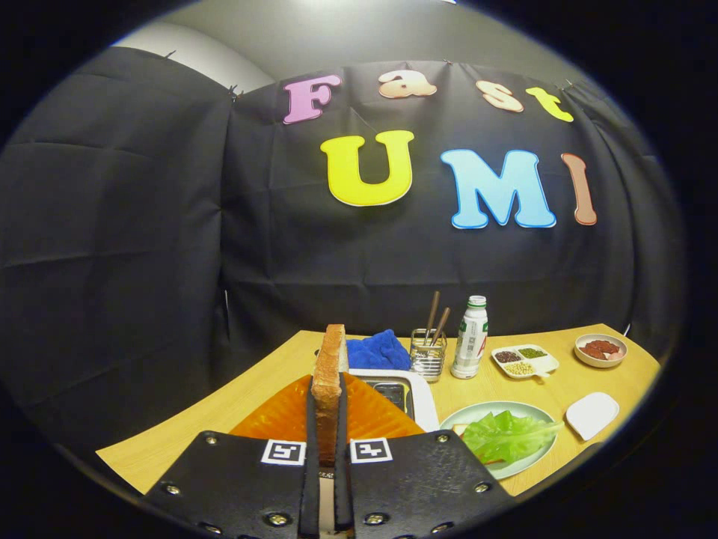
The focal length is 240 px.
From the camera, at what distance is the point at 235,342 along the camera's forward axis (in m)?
0.856

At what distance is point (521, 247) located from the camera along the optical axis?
1.977 ft

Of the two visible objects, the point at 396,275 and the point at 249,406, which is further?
the point at 396,275

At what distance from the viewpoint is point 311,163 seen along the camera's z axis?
72.7cm

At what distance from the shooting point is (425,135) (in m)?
0.645

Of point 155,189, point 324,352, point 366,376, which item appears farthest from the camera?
point 155,189

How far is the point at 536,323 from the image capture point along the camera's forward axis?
1.987ft

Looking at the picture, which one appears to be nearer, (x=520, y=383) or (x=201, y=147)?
(x=520, y=383)

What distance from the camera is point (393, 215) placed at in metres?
0.690

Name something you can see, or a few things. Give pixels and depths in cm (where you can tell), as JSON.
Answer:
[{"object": "small bowl", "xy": [600, 349]}, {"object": "pale green plate", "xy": [535, 453]}, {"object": "blue cloth", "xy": [376, 350], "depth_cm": 48.8}, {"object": "white dish", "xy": [593, 414]}, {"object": "orange toaster", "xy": [285, 415], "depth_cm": 8.6}, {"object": "white tray", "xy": [425, 400], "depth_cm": 18.0}]

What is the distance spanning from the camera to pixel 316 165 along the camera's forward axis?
72.4 cm

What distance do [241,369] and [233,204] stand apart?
767 millimetres

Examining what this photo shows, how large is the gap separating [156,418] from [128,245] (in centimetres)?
67.4

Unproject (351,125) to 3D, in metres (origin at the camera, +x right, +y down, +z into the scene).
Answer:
(-0.009, -0.559, 0.695)

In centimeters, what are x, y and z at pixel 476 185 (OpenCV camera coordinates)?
(35.1, -28.2, 62.1)

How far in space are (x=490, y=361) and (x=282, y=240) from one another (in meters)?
0.728

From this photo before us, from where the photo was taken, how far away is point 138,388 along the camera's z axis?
43.0cm

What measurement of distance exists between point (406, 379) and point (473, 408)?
0.690 feet
